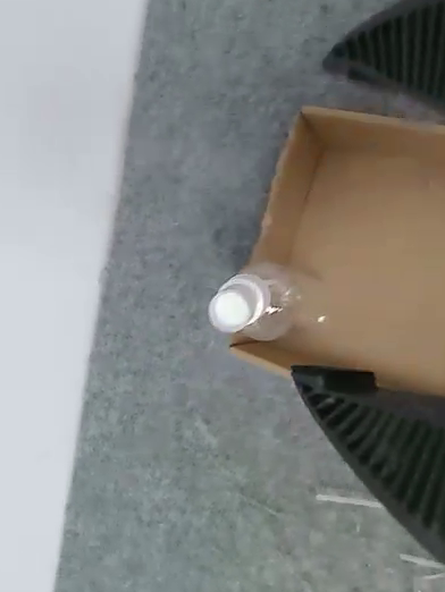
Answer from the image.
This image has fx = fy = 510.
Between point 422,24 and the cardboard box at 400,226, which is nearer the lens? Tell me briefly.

The closer one is point 422,24.

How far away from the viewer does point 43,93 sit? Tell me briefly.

Estimated at 41 cm.

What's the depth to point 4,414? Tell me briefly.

Depth: 40 cm.

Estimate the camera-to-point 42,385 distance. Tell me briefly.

Roughly 43 cm from the viewpoint.

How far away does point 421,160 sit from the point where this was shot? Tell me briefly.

37 cm or so.

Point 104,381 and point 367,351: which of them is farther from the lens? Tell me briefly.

Probably point 104,381.

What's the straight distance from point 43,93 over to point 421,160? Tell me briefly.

It comes to 29 cm.

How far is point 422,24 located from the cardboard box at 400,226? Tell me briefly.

That's roughly 30 cm.

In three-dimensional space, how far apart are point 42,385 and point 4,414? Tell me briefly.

Estimated: 4 cm.

